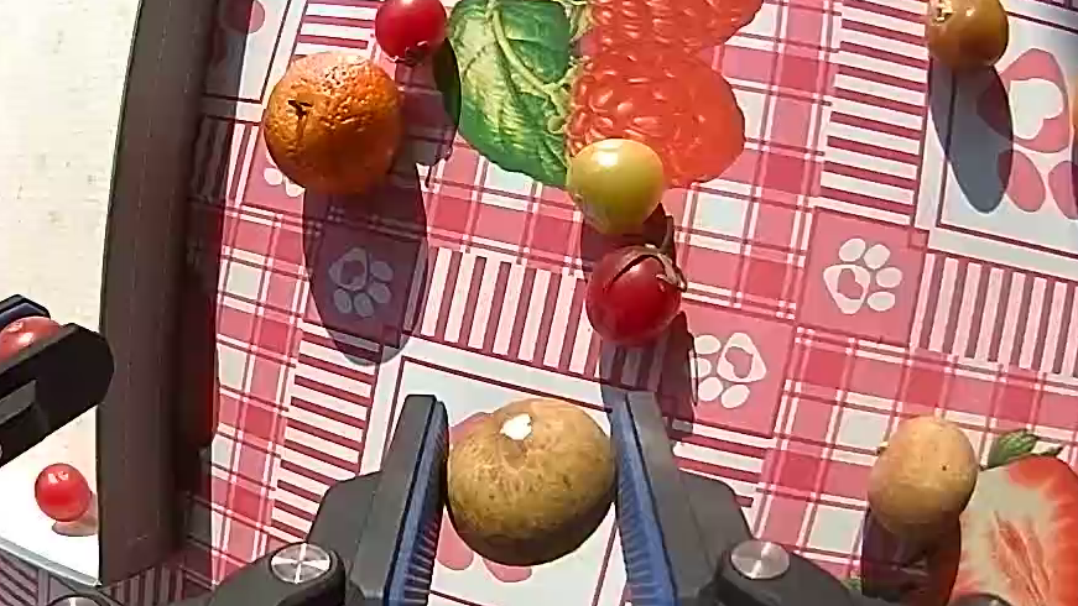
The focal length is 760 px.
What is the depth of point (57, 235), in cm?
22.6
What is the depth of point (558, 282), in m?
0.188
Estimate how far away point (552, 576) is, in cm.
18.0
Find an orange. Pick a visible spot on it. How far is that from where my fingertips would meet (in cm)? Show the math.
Where the fingertips would meet: pixel (531, 437), depth ≈ 12.9 cm
Orange: pixel (333, 128), depth ≈ 17.6 cm
Forward = object depth − fingertip depth = 17.6 − 12.9 = 4.7 cm
Right of the fingertips ≈ -4.6 cm
Down from the fingertips ≈ -6.0 cm
Distance = √(forward² + right² + down²) = √(4.7² + (-4.6)² + (-6.0)²) = 8.9 cm
